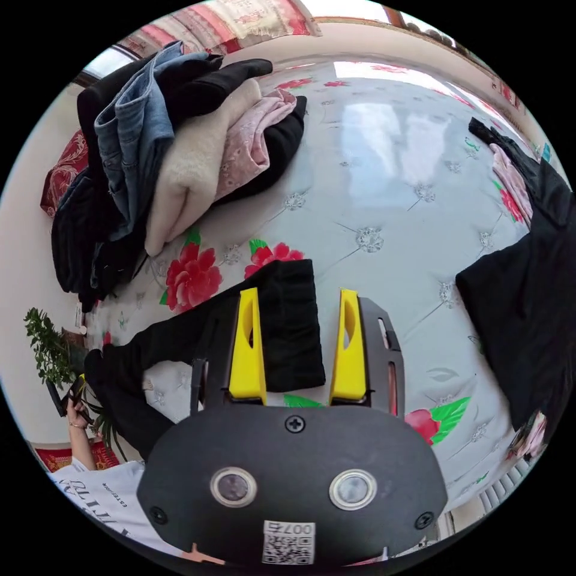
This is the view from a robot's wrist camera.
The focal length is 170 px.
the depth at the spot at (x=332, y=335)?
a: 38 cm
b: 18 cm

b

the depth at the spot at (x=173, y=406)?
a: 12 cm
b: 48 cm
c: 6 cm
d: 24 cm

d

the depth at the spot at (x=276, y=381)?
a: 3 cm
b: 5 cm
c: 17 cm
d: 9 cm

c

